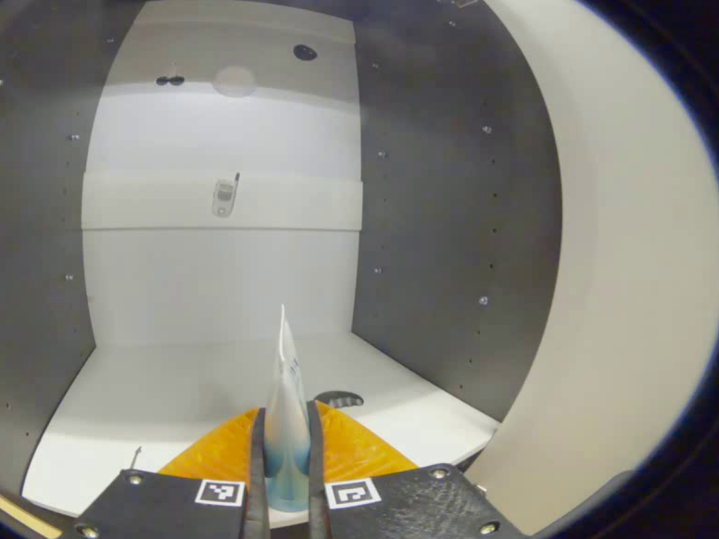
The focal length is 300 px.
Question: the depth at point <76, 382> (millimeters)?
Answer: 168 mm.

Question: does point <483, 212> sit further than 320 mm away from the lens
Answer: No.

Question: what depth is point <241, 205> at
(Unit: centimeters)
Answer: Looks like 32.2 cm.

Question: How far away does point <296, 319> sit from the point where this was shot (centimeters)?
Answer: Estimated at 38.9 cm.

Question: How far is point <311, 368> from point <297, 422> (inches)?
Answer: 9.1 in or so.

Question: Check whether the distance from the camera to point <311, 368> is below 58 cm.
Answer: Yes.

